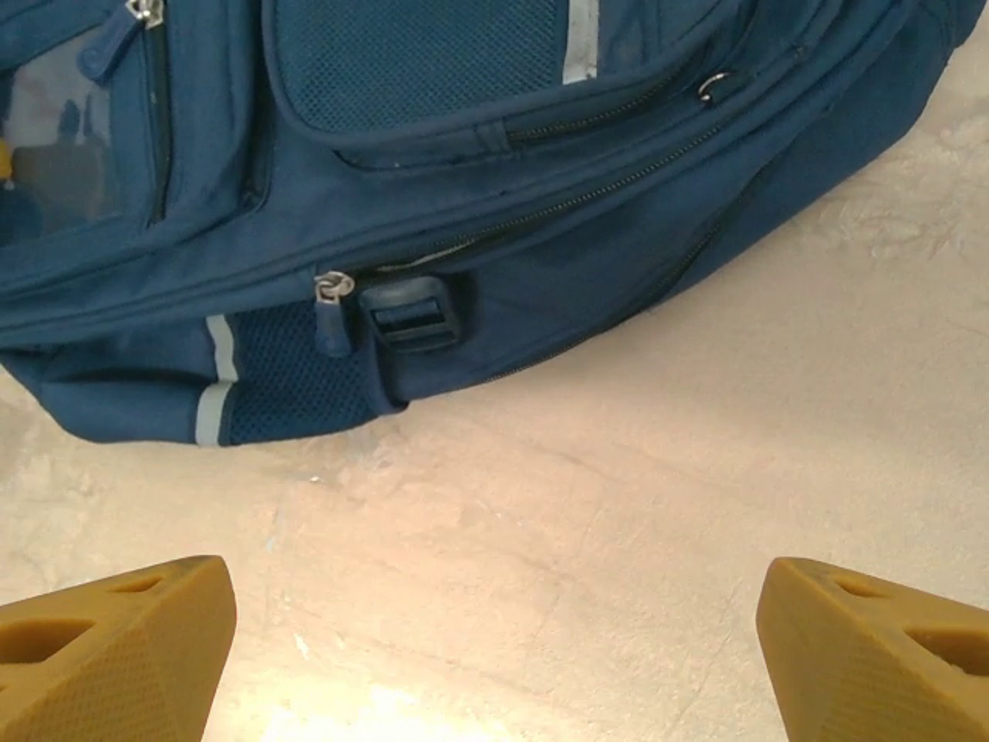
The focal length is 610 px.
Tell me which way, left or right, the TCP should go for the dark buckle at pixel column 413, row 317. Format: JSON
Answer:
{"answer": "left"}
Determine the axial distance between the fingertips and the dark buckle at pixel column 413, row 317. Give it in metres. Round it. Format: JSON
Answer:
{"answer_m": 0.14}
